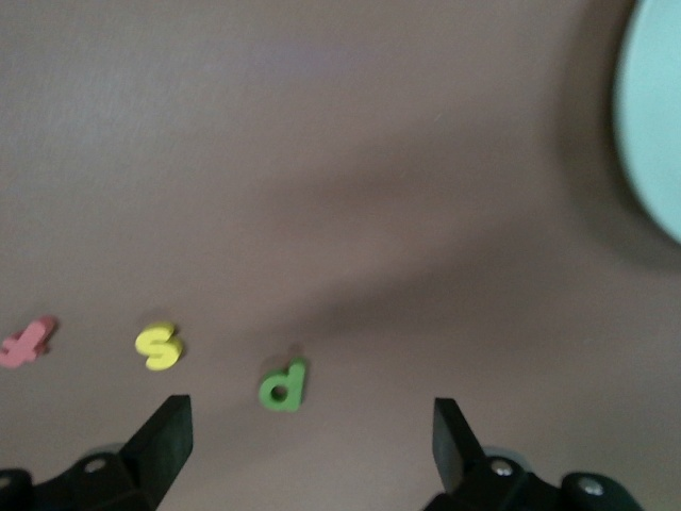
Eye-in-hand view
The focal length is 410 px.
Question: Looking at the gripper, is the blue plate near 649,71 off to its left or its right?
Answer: For alignment with the blue plate near 649,71, the direction of travel is right.

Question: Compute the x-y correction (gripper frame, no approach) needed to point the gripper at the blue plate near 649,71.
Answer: In the gripper's frame, pointing the fingers straight at the blue plate near 649,71 calls for a shift of 16 centimetres right and 15 centimetres up.

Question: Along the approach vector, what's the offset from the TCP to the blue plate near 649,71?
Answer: Depth-wise, along the approach, the blue plate near 649,71 lies in front of the fingers by 5 centimetres.

